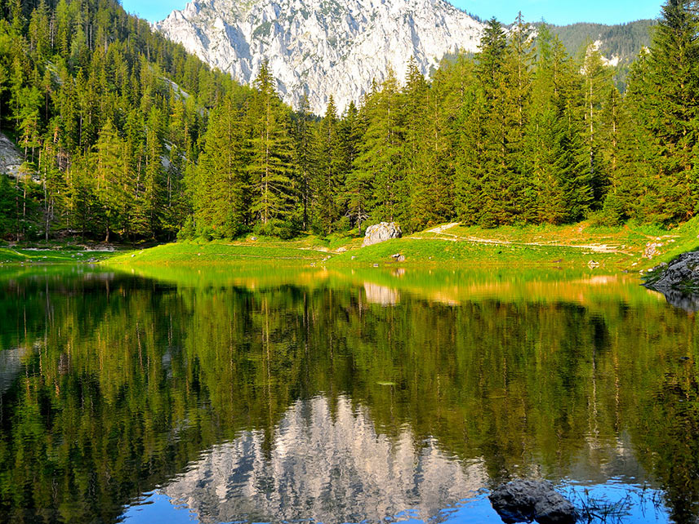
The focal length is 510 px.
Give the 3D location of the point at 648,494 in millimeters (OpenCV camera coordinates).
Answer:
(3806, 2962, 6794)

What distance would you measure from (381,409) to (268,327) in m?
9.73

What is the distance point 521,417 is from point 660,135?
50.6m

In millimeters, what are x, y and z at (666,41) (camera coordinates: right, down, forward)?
(30824, -21566, 51138)

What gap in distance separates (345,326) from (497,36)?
73308 mm

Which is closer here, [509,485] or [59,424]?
[509,485]

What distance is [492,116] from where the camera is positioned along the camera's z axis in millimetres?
64751

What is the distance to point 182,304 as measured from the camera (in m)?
25.2

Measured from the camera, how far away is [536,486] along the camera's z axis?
21.6 ft

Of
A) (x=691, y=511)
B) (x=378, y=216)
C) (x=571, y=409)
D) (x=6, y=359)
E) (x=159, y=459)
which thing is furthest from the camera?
(x=378, y=216)

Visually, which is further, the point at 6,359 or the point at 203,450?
the point at 6,359

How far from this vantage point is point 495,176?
60114mm

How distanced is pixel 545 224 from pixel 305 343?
4719cm

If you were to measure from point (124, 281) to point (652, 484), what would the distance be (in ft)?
127

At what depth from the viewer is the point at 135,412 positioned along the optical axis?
31.3ft

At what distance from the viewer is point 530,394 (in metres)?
10.8

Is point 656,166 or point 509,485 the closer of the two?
point 509,485

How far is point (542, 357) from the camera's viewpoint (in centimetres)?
1404

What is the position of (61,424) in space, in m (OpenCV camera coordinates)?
(-5.17, 2.93, 8.86)

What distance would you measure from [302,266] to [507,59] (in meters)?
43.3

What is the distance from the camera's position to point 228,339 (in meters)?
16.7

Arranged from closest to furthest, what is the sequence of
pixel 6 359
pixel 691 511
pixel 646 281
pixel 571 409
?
1. pixel 691 511
2. pixel 571 409
3. pixel 6 359
4. pixel 646 281

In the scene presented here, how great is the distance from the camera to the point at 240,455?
7810mm
